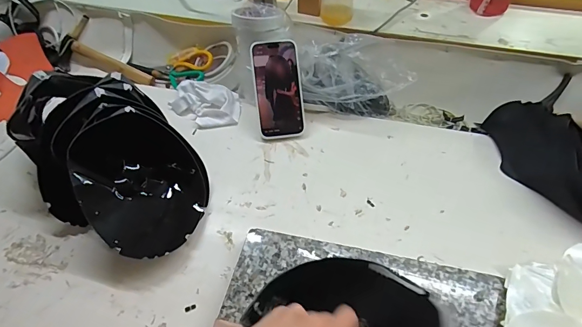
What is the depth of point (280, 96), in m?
0.630
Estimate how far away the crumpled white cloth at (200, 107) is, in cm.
69.6
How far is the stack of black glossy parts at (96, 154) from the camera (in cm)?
55.0
